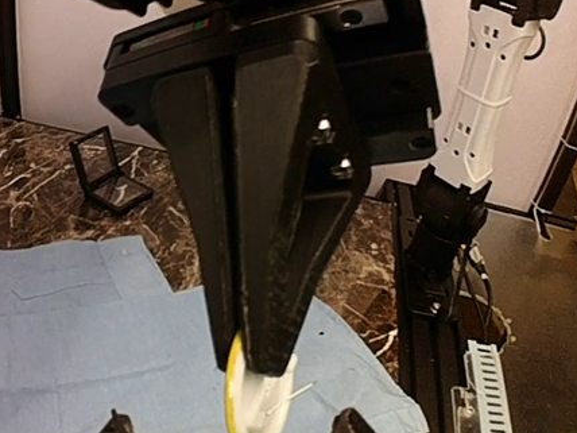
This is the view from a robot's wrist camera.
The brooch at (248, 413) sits 10.7 cm from the camera.
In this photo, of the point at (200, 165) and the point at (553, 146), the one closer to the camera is the point at (200, 165).
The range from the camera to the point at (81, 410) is 33.9 cm.
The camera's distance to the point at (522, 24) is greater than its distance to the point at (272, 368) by 24.9 cm.
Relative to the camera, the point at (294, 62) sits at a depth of 10.5 cm.
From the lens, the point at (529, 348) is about 50.4 cm away.
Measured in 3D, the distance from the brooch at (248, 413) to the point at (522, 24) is 40.1 cm.
